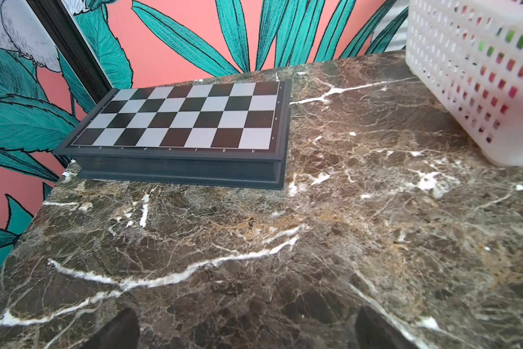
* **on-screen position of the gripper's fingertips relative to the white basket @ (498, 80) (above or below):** below
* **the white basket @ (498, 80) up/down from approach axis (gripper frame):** up 8.3 centimeters
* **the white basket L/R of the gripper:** right
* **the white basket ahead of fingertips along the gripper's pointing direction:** 12.6 centimeters
